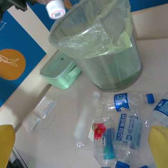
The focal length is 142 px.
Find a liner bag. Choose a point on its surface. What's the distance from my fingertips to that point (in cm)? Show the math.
Where the fingertips would meet: pixel (81, 132), depth ≈ 9.4 cm
Liner bag: pixel (109, 40), depth ≈ 36.3 cm
Forward = object depth - fingertip depth = 36.3 - 9.4 = 26.9 cm
Right of the fingertips ≈ 7.5 cm
Down from the fingertips ≈ -14.0 cm
Total distance = sqrt(forward^2 + right^2 + down^2) = sqrt(26.9^2 + 7.5^2 + (-14.0)^2) = 31.2 cm
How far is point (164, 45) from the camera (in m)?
0.56
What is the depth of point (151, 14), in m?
0.56
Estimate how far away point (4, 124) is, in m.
0.75
